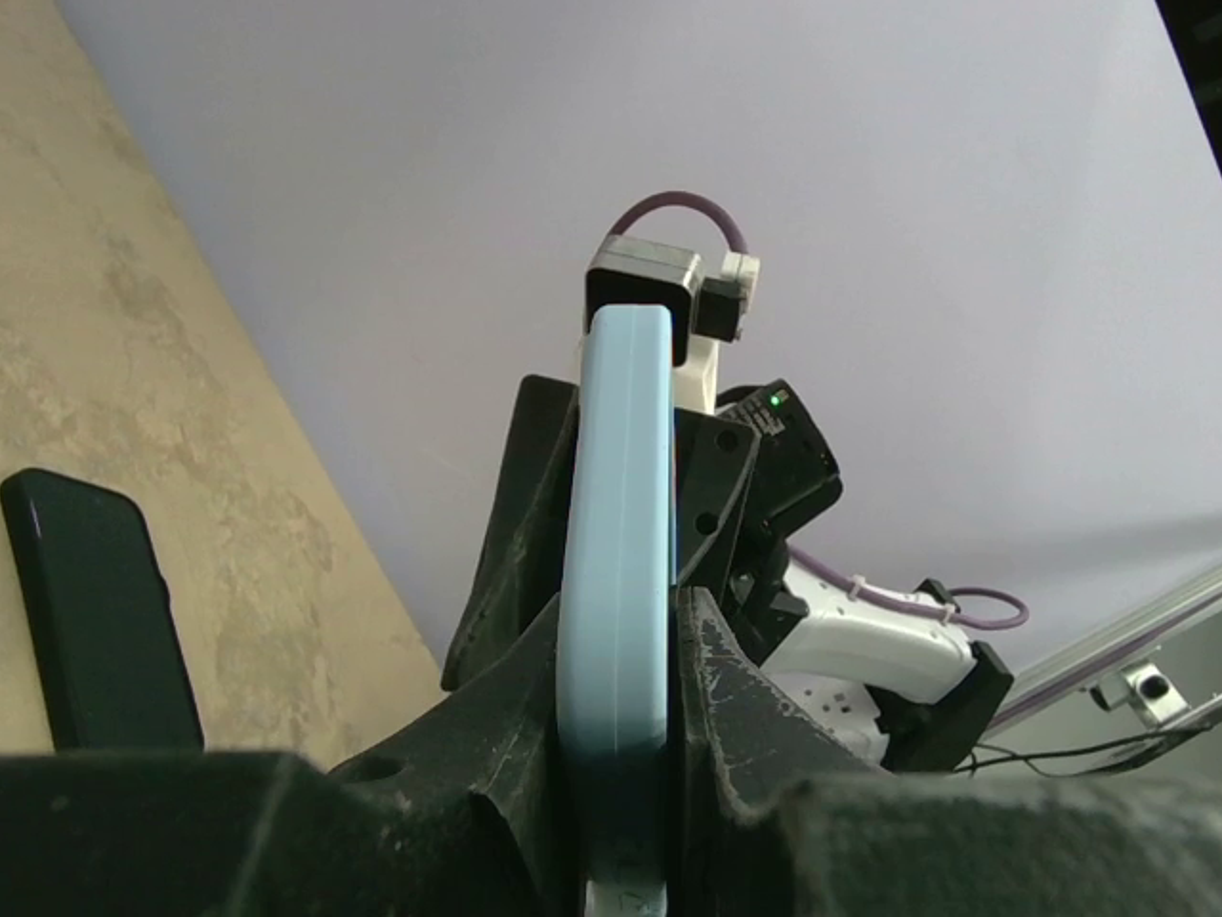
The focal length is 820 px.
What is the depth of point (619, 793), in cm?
9.0
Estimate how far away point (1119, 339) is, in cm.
83.1
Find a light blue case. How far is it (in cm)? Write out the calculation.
Location: (619, 516)
Edges: (562, 601), (667, 604)
Size in the image = √((667 − 562)² + (604 − 601)²) = 105 px
Real size ≈ 1.2 cm
Distance = focal length × real size ÷ size in the image = 820 × 1.2 ÷ 105 = 9.4 cm
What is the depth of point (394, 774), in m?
0.068
